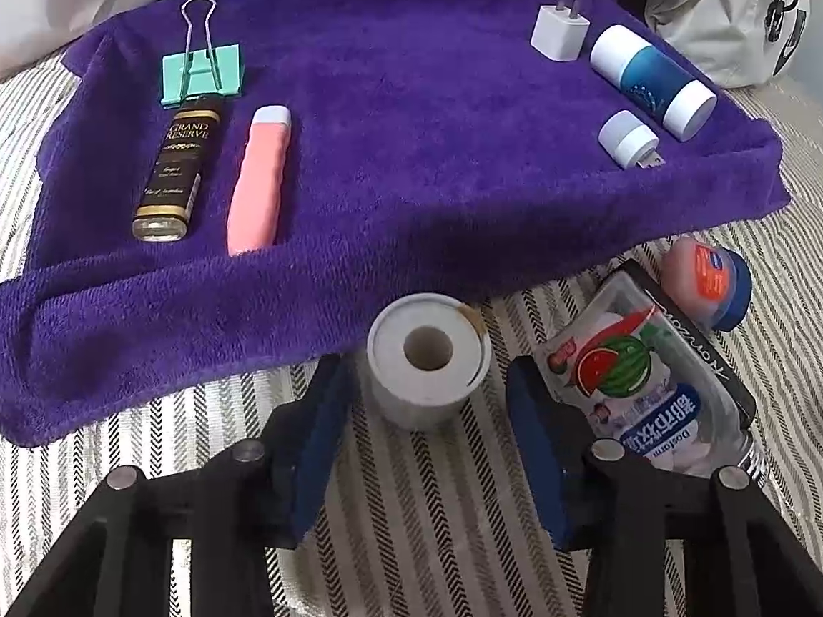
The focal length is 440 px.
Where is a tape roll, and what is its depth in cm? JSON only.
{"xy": [429, 359], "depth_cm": 10.9}
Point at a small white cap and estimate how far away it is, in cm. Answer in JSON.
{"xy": [626, 138], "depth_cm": 17.8}
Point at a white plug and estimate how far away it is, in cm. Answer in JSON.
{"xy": [560, 34], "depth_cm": 23.3}
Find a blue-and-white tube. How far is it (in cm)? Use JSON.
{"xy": [653, 82], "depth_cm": 20.7}
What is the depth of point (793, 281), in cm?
17.2
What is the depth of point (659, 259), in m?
0.166
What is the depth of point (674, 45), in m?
0.284
